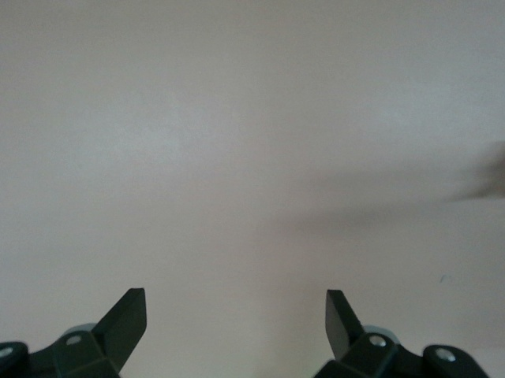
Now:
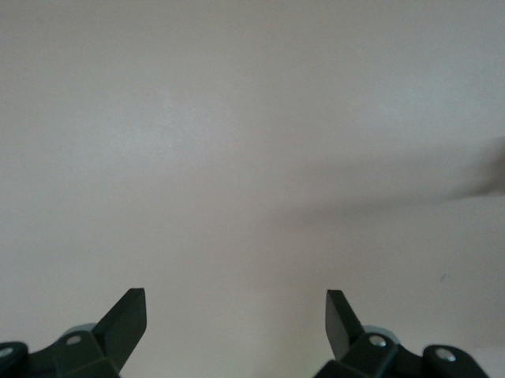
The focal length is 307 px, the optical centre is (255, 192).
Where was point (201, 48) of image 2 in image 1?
[209, 51]
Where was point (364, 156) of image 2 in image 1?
[365, 158]
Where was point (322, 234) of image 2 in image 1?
[324, 234]
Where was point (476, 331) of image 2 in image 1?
[475, 332]
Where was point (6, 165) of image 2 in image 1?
[16, 162]
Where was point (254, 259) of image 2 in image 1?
[257, 258]
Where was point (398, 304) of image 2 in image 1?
[398, 304]
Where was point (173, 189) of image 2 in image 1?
[178, 187]
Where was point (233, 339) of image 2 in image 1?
[234, 337]
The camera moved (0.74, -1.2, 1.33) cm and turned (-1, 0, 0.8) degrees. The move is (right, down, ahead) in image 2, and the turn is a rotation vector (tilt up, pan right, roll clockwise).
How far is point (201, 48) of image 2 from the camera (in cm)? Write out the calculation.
In image 1: (209, 51)
Lens distortion: small
Without the rotation = (209, 51) rotated by (1, 0, -0.8) degrees = (207, 45)
Shift in x = 207 - 201 = 6 px, too small to triangulate
Estimated depth: about 58.7 cm
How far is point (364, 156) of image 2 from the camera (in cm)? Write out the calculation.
In image 1: (365, 158)
Lens distortion: small
Without the rotation = (365, 158) rotated by (1, 0, -0.8) degrees = (365, 151)
Shift in y = 151 - 156 = -5 px, too small to triangulate
Estimated depth: about 61.5 cm
